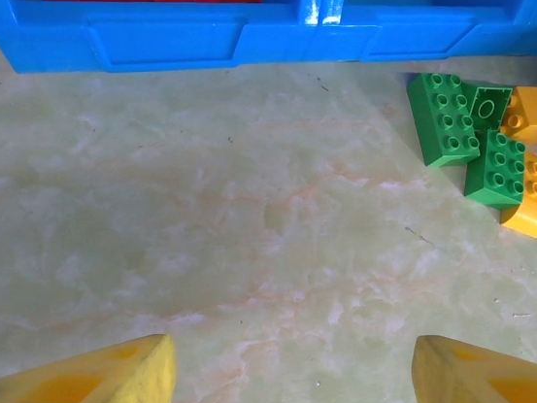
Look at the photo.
Prompt: Because of the green lego located at (439, 104), which side of the frame is the safe lane, left or right?
A: left
B: right
Response: A: left

Prompt: Which side of the green lego located at (439, 104) do I put my fingers on to slide it farther from the gripper, left or right, in the camera view?
A: left
B: right
Response: A: left

Prompt: If the robot shifts sideways to the camera's left, does it go away from or toward the green brick located at (495, 177)?
A: away from
B: toward
Response: A: away from

Prompt: If a conveyor moved the green brick located at (495, 177) sideways until it reached the gripper, would it carry the green brick located at (495, 177) left or right in the camera image?
A: right
B: left
Response: B: left

Prompt: If the image were displayed upside down on a monitor, which of the green lego located at (439, 104) or the green brick located at (495, 177) would a viewer see further down the screen?
A: the green lego
B: the green brick
Response: A: the green lego

